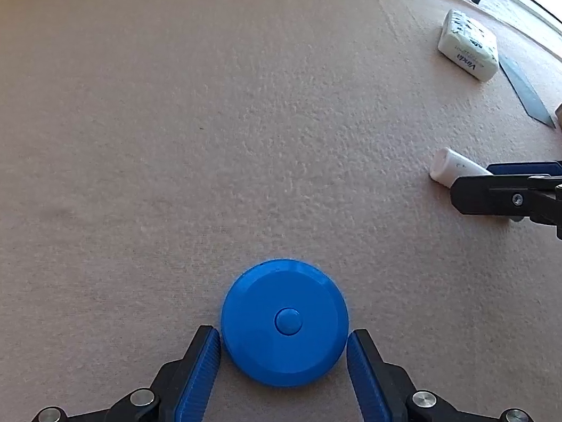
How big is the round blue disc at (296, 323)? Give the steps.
Real size ~ 4.9 cm
Edges: (220, 323), (348, 323)
Apparent size = 348 - 220 = 128 px
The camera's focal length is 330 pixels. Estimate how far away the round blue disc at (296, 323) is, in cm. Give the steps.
Depth = focal length * real size / apparent size = 330 * 4.9 / 128 = 12.6 cm
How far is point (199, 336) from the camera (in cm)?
10.9
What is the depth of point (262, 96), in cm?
17.2
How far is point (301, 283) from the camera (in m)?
0.12
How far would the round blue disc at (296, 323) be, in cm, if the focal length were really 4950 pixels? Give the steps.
Depth = focal length * real size / apparent size = 4950 * 4.9 / 128 = 189.5 cm
